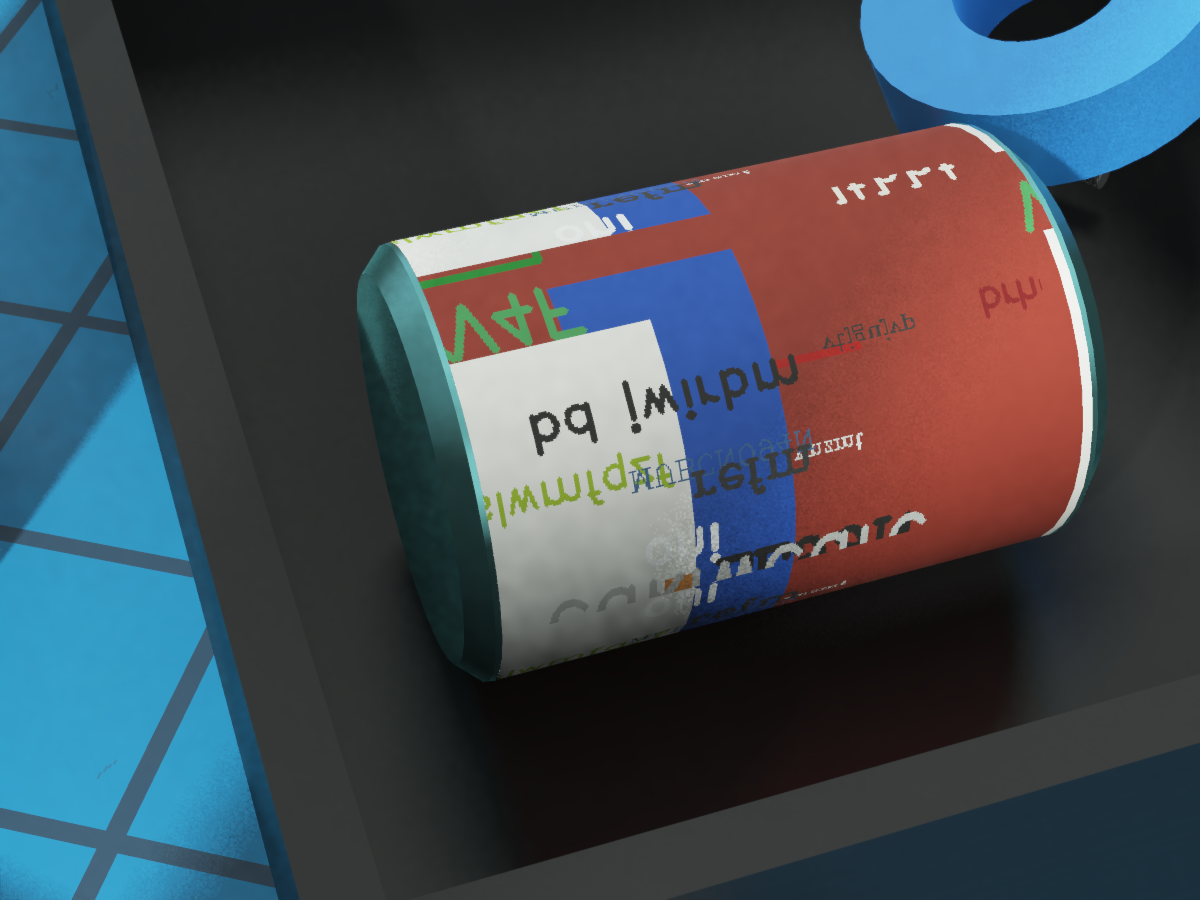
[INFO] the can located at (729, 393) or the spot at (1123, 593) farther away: The spot at (1123, 593)
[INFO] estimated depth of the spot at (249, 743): 11.3 in
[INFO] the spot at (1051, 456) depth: 13.1 in
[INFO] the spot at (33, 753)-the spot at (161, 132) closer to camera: The spot at (33, 753)
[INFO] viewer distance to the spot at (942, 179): 13.1 in
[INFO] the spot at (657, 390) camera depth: 12.2 in
